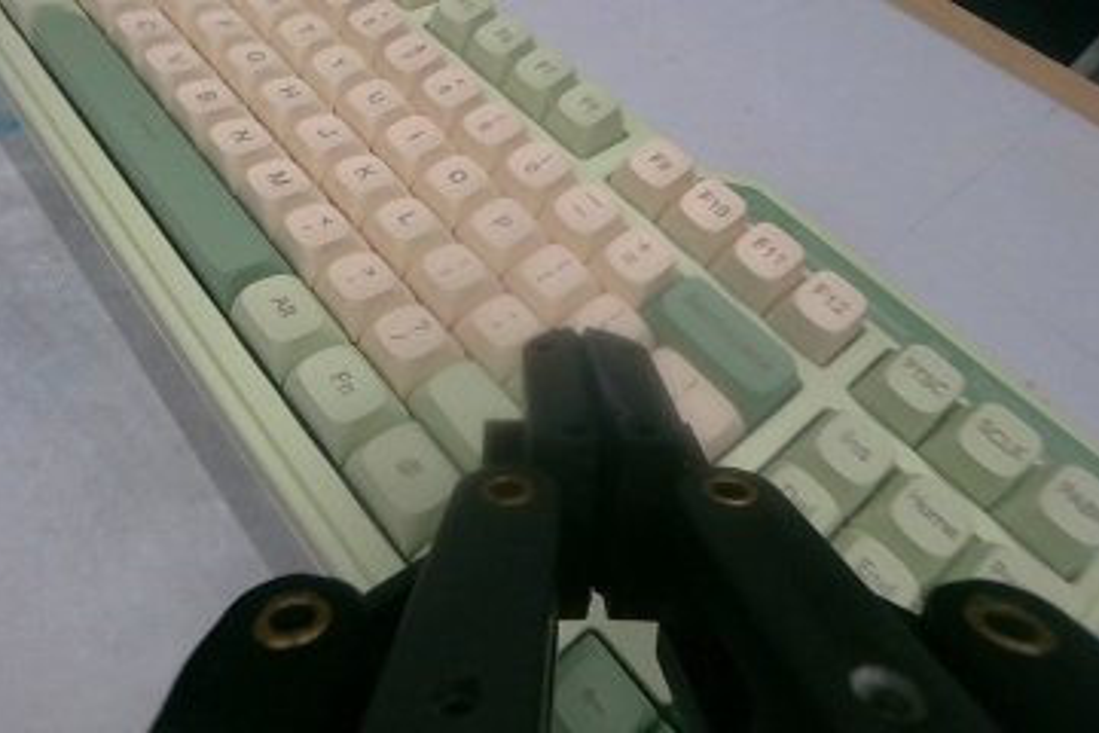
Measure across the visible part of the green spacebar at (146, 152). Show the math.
Physical span: about 1.7 cm
Edge pixels: (124, 170), (177, 129)
Span in the image = sqrt((177 - 124)^2 + (170 - 129)^2) = 67 px
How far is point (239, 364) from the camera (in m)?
0.143
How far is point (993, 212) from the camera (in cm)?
25.5
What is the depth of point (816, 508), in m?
0.133
